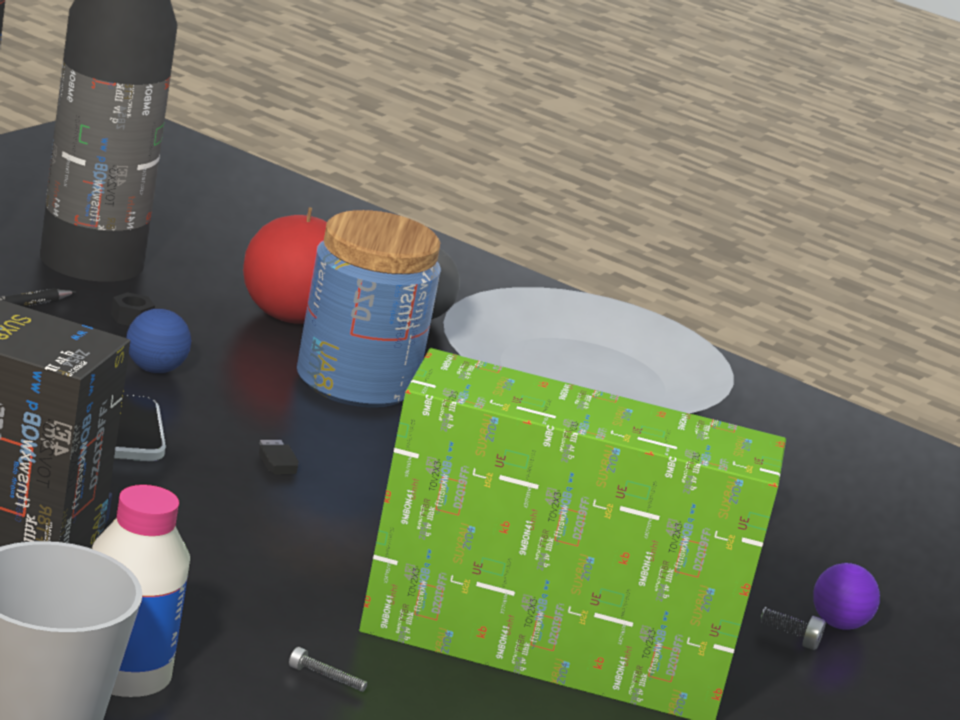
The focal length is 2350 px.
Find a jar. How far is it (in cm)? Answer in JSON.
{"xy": [369, 308], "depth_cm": 154.7}
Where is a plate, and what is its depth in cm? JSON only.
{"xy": [591, 345], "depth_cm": 174.2}
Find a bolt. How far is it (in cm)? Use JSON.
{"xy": [333, 673], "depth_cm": 126.0}
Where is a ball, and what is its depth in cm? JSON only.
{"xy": [846, 596], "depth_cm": 140.3}
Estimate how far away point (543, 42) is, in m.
4.871
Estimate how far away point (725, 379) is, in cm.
168.2
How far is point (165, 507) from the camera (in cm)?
119.2
